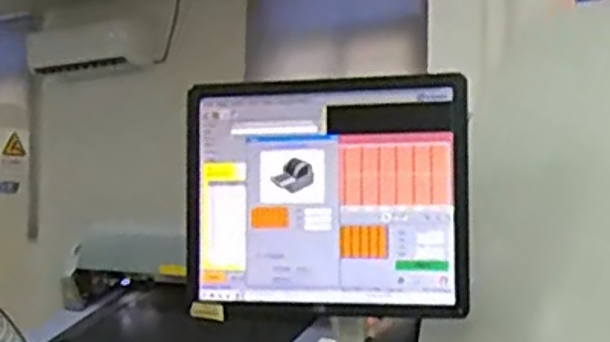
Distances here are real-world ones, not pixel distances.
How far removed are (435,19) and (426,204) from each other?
127.9cm

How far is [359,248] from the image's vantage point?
3.693 ft

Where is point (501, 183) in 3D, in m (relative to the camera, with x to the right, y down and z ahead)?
(0.284, 0.018, 1.229)

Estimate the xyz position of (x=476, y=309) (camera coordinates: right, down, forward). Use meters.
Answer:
(0.250, 0.201, 1.230)

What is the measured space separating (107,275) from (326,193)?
1848 mm

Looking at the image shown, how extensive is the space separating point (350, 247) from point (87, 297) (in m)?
1.908

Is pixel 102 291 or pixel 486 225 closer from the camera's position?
pixel 486 225

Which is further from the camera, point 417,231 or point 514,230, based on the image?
point 514,230

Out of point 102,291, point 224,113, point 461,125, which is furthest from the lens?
point 102,291

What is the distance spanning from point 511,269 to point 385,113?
31.5cm

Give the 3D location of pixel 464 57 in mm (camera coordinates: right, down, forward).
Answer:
(411, -292, 2193)

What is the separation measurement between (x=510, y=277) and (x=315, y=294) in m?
0.315

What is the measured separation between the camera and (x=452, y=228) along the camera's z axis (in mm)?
1088

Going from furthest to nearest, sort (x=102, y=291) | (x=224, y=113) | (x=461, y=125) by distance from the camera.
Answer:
(x=102, y=291) > (x=224, y=113) > (x=461, y=125)

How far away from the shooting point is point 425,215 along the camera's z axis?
1.099m

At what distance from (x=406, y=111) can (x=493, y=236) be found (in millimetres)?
245

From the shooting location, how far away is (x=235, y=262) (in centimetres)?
117.6

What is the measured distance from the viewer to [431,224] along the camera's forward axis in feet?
3.591

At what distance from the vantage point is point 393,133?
113.1cm

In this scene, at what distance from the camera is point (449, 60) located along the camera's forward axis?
2.226 m

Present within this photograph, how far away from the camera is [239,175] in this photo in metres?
1.195

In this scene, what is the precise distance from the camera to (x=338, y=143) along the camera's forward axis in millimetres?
1146

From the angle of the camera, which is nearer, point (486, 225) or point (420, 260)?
point (420, 260)
